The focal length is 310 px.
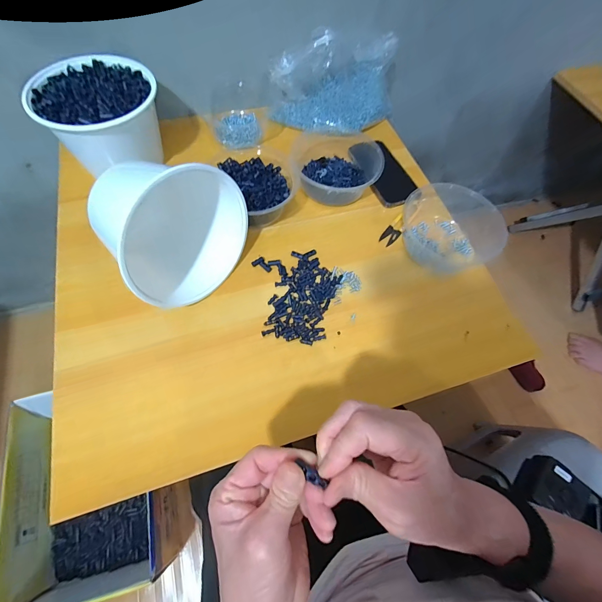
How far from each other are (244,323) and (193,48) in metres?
0.483

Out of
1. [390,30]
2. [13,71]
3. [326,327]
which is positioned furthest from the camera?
[390,30]

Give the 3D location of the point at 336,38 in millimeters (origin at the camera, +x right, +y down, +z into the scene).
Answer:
(60, -450, 538)

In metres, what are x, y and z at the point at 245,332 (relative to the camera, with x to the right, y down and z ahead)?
(-0.072, 0.041, 0.408)

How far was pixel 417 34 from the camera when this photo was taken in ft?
1.995

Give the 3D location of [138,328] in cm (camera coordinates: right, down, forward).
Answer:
(-21.3, 3.6, 41.1)

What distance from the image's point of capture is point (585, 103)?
75.4 centimetres

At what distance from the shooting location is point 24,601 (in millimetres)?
573

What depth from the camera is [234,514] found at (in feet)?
0.673

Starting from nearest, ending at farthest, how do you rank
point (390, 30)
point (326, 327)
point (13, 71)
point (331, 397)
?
point (331, 397)
point (326, 327)
point (13, 71)
point (390, 30)

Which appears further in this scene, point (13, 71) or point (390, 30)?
point (390, 30)

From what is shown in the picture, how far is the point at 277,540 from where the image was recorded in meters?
0.182

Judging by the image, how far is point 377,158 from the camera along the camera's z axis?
50.5cm

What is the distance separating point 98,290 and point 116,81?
303mm

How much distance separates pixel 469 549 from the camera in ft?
0.668

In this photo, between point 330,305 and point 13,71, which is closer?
point 330,305

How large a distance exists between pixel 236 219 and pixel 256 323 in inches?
5.45

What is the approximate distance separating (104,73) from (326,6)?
0.363 metres

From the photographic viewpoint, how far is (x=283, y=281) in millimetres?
443

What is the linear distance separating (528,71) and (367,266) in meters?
0.809

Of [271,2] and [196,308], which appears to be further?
[271,2]

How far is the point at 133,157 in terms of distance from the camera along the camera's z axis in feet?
1.629

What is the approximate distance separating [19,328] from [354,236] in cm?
99.1
